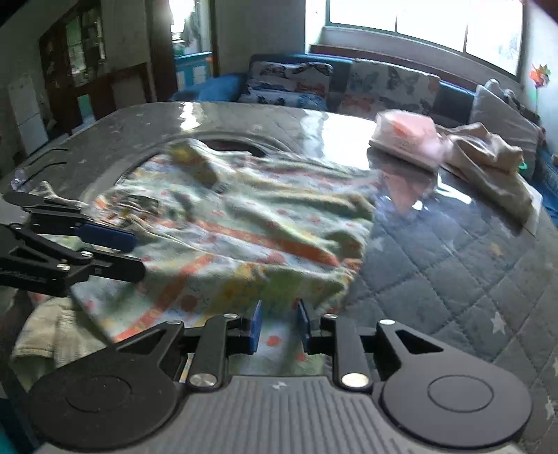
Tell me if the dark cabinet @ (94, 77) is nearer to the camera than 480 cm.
Yep
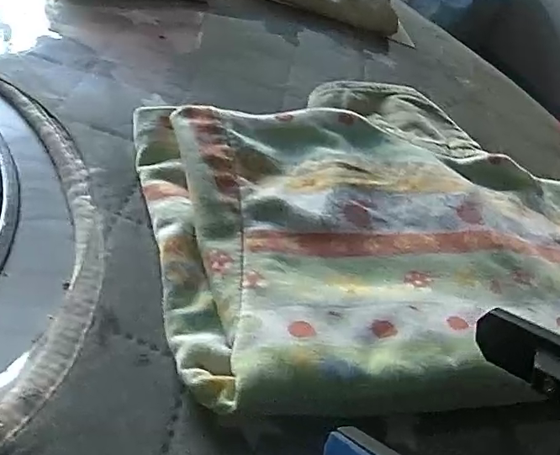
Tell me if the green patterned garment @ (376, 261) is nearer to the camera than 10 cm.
Nope
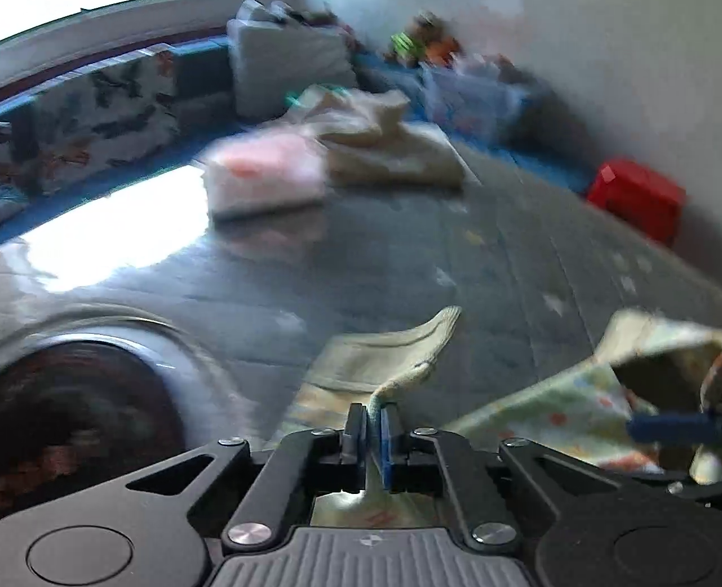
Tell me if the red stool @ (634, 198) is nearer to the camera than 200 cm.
Yep
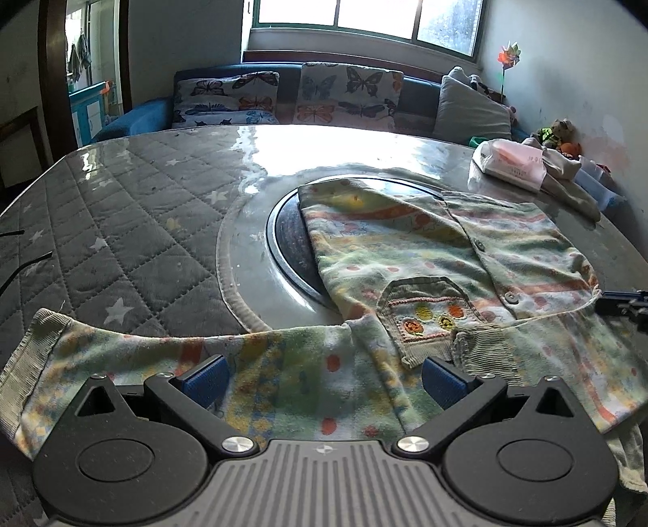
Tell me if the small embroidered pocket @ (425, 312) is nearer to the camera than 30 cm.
Yep
